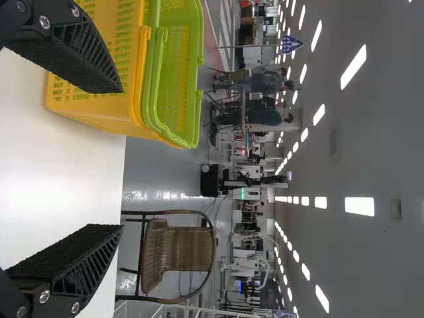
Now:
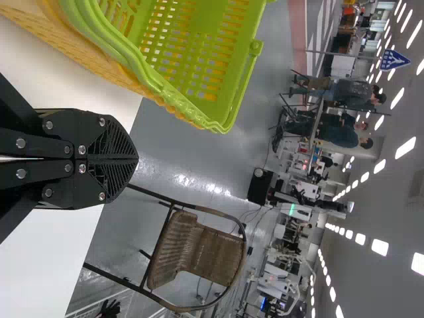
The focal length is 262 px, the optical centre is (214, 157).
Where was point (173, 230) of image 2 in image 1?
[151, 238]
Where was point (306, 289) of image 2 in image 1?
[273, 259]
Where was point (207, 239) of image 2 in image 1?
[180, 237]
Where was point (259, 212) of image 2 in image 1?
[215, 204]
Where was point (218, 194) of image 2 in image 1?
[175, 198]
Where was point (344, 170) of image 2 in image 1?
[278, 145]
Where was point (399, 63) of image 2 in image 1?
[296, 46]
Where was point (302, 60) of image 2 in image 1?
[216, 56]
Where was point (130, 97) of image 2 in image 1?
[119, 138]
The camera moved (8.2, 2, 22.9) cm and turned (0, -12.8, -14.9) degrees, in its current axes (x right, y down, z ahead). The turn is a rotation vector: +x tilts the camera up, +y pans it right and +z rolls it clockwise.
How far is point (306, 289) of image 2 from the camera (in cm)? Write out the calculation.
Match in image 1: (273, 259)
Lens distortion: small
Without the rotation = (273, 259) rotated by (0, 12.8, 14.9) degrees = (307, 286)
Parallax in y = 286 - 289 = -3 px, too small to triangulate
Depth by eye: about 834.5 cm
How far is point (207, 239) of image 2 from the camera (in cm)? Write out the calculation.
Match in image 1: (180, 237)
Lens distortion: small
Without the rotation = (180, 237) rotated by (0, 12.8, 14.9) degrees = (219, 232)
Parallax in x = 219 - 207 = 12 px
Pixels from centre = 219 - 214 = 5 px
Depth = (focal length * move right - pixels from centre * move ahead) / parallax = (262 * 8.2 - 5 * 22.9) / 12 = (2148.4 - 114.5) / 12 = 2033.9 / 12 = 169.5 cm
